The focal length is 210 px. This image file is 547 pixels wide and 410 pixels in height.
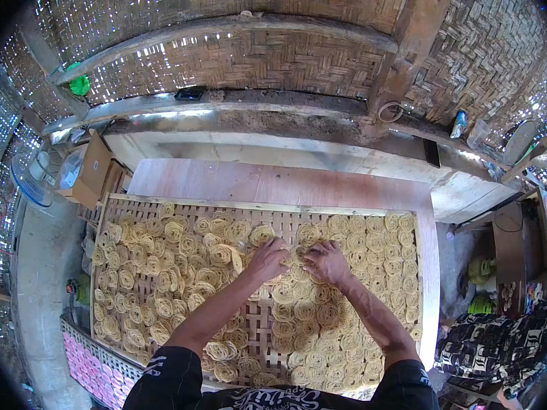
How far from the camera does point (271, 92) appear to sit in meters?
0.639

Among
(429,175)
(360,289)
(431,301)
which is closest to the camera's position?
(360,289)

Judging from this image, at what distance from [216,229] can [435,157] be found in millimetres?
891

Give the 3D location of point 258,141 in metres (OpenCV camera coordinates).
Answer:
(-0.056, -0.232, 0.740)

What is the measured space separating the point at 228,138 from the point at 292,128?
0.771 ft

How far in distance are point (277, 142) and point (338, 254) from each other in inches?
17.38

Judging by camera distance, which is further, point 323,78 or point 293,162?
point 293,162

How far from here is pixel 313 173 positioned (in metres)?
0.700

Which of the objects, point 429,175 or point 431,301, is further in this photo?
point 429,175

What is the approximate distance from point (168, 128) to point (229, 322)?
719 millimetres

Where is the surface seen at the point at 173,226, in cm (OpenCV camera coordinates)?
(-31.4, 6.9, 60.6)

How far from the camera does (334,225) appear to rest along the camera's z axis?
623 millimetres

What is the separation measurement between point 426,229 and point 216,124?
85.8 cm

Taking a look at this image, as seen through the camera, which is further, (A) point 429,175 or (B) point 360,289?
(A) point 429,175

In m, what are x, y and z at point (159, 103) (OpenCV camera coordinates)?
(-0.424, -0.371, 0.623)

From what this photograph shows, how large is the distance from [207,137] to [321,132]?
16.43 inches

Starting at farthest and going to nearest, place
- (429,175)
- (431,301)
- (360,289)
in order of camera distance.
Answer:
(429,175) > (431,301) > (360,289)

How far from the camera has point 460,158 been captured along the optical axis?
678mm

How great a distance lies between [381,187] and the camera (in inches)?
26.71

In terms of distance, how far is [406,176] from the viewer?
2.657 feet

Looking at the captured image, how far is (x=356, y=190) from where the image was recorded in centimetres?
67.7

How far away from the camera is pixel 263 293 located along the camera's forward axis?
0.552 meters

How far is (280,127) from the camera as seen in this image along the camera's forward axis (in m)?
0.711
